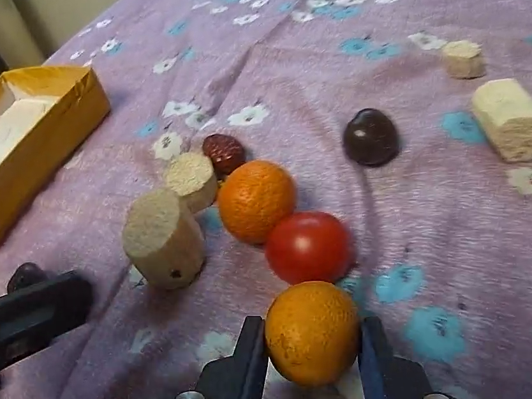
the small orange at (312, 331) width estimate: 1 in
shallower of the small orange at (312, 331) and the tomato at (309, 245): the small orange
